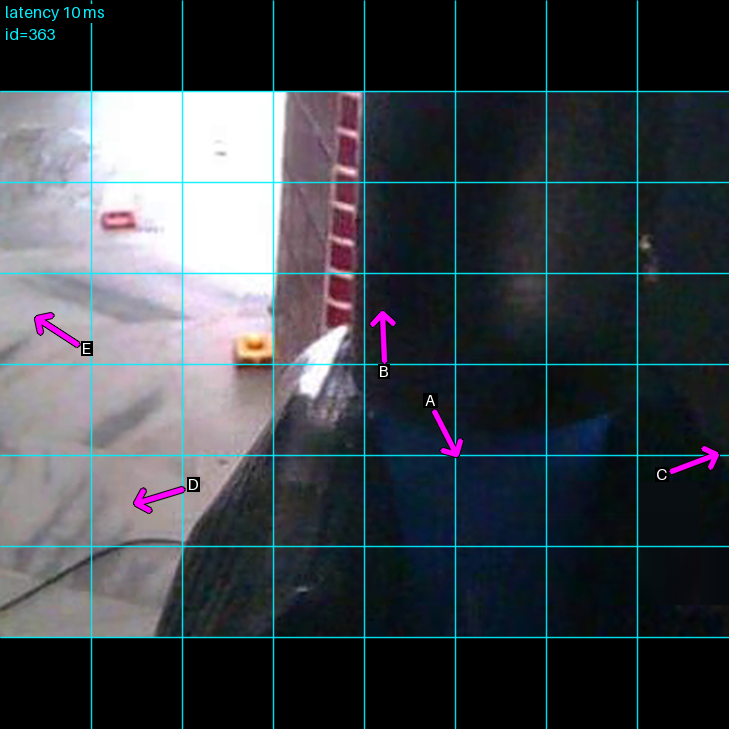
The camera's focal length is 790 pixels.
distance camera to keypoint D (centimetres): 85.6
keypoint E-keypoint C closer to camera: keypoint C
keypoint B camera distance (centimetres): 6.4
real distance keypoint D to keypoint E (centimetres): 36.4
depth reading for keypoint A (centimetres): 6.4
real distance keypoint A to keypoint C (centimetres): 2.2
